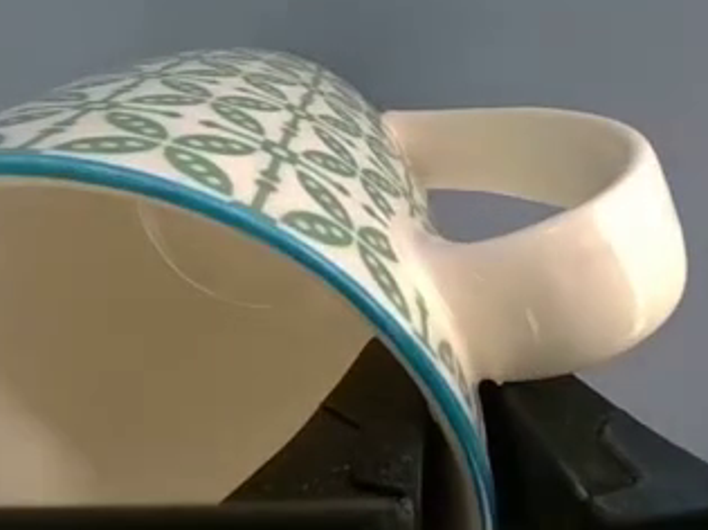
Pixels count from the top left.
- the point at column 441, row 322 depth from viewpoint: 8 centimetres
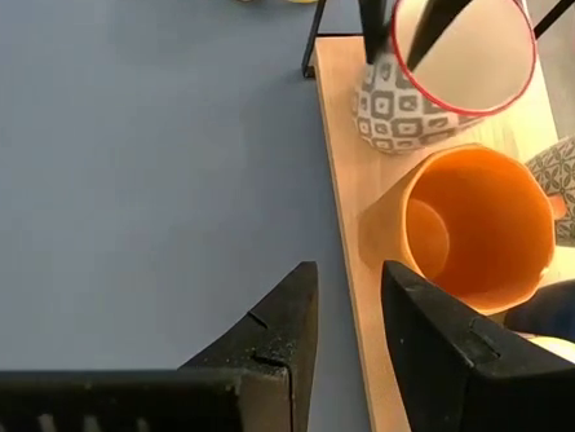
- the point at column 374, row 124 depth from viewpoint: 25 centimetres
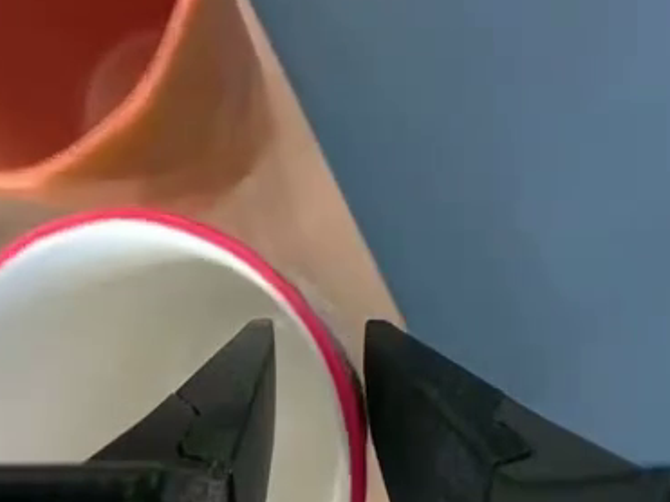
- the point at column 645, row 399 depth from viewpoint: 23 centimetres
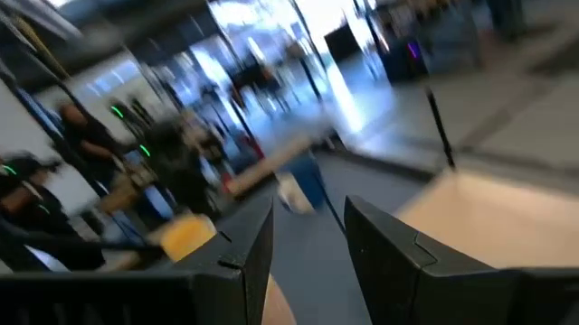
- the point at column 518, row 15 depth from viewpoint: 253 centimetres
